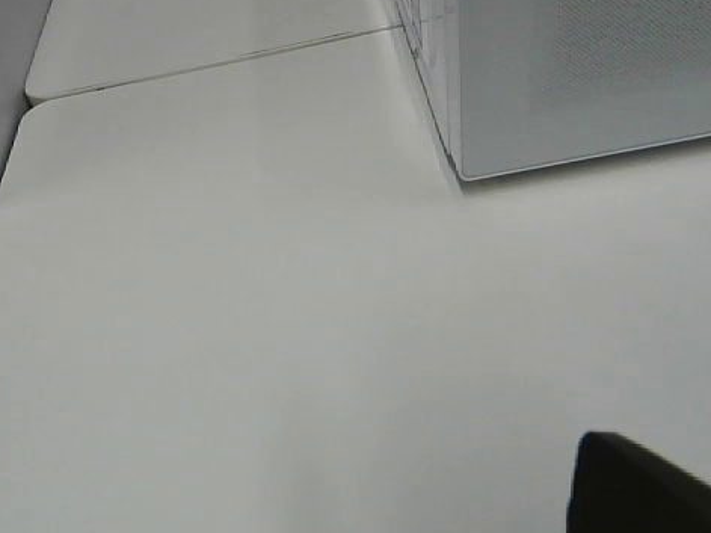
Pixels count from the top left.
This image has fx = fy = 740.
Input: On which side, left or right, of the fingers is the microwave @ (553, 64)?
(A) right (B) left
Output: A
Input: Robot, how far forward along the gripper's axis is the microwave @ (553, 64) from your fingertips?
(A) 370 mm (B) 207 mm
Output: A
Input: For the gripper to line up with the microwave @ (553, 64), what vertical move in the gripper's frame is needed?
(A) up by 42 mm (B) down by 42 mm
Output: A
